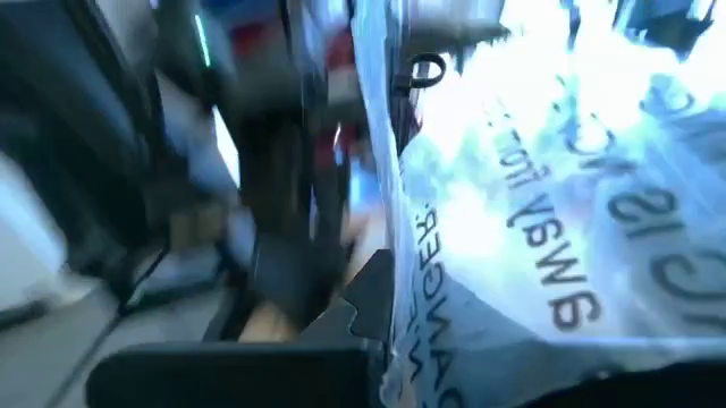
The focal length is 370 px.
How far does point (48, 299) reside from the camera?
234.6 centimetres

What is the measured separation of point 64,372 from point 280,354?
7.975 feet

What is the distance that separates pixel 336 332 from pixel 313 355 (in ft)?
0.087

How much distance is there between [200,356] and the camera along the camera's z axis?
0.034 m

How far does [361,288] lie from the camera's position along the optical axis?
0.254ft

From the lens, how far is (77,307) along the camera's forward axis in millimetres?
2282

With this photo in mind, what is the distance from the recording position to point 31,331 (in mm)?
2203

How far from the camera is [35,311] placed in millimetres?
2347

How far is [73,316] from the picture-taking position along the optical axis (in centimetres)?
221.1

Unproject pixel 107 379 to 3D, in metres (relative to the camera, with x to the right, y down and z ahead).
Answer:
(-0.023, 0.016, 0.033)

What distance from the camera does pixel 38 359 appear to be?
1940 mm

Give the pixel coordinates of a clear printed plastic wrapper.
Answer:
(533, 227)

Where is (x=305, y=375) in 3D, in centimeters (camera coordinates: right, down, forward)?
(-0.5, 1.6, 3.3)
